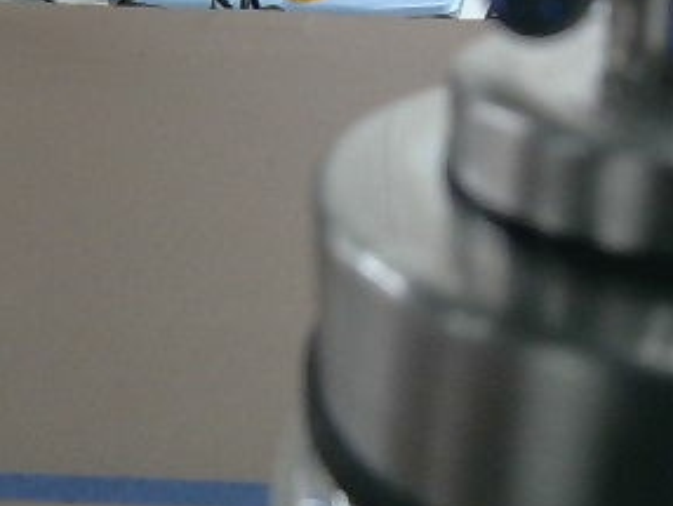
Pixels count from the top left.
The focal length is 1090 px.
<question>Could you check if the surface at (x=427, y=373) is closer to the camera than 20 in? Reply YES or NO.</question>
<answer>YES.</answer>
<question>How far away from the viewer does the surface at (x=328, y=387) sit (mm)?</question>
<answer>Approx. 223 mm.</answer>
